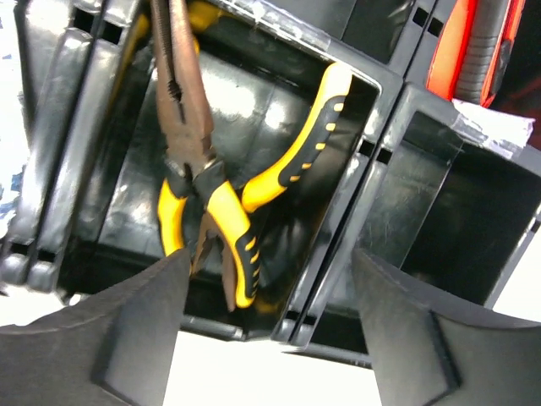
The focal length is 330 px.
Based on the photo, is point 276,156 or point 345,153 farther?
point 276,156

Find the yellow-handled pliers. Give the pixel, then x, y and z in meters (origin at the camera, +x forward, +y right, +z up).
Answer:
(207, 190), at (0.157, -0.032, 0.007)

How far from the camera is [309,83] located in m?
0.19

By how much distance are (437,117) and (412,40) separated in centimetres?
3.7

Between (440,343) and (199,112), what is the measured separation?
0.388 feet

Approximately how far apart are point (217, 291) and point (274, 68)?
14.5cm

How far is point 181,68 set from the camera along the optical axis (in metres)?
0.13

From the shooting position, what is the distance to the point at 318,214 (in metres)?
0.16

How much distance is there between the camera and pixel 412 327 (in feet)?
0.28

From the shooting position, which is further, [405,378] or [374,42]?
[374,42]

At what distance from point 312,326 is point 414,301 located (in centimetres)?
9.3

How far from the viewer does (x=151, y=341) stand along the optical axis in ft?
0.34

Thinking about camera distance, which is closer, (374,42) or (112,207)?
(374,42)

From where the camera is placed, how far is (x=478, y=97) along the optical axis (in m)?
0.21

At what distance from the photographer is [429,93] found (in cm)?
15.1

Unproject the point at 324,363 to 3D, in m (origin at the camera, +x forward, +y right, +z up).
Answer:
(0.277, 0.041, -0.132)

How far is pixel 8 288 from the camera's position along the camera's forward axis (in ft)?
0.42

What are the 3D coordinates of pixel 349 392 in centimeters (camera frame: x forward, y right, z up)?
(29.1, 6.6, -16.5)
